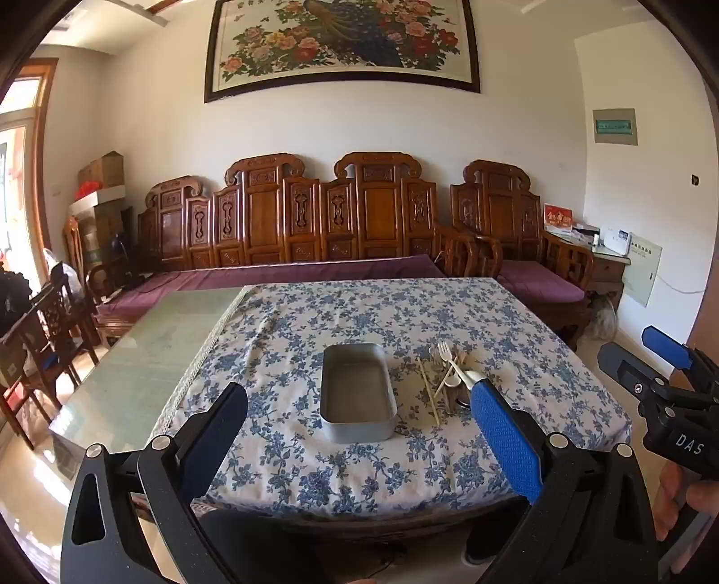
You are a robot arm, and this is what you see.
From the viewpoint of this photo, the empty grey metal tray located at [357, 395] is 0.51 m away.
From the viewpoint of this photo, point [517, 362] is 0.57 m away.
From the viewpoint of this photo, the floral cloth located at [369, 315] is 0.79 m away.
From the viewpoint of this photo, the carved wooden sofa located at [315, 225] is 1.59 m away.
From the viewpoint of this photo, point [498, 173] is 1.51 m away.
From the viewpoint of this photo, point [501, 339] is 0.66 m away.
